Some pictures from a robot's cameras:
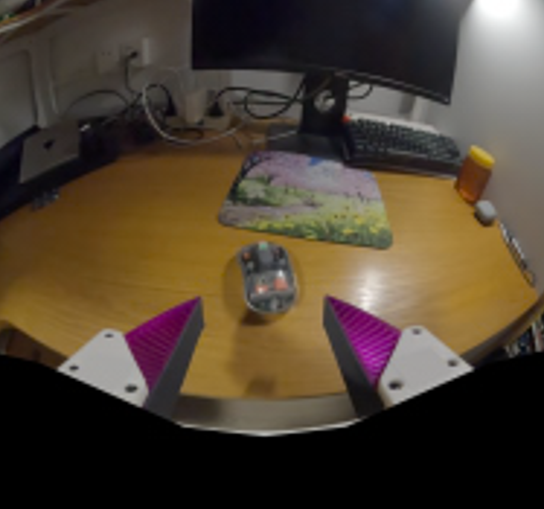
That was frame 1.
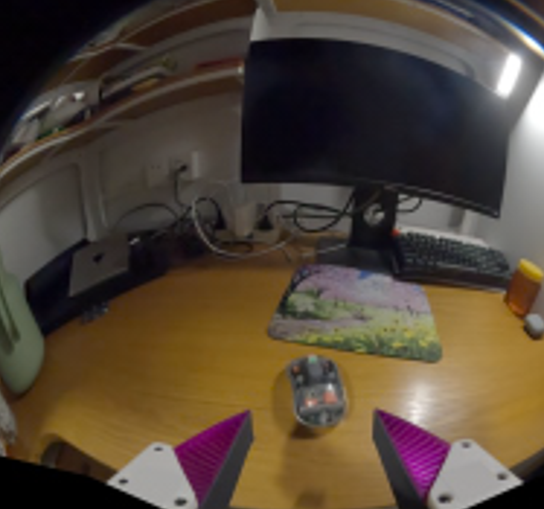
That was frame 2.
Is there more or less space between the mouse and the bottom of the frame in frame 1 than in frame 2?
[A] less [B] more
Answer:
[B]
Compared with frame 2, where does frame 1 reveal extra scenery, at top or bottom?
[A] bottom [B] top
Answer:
[A]
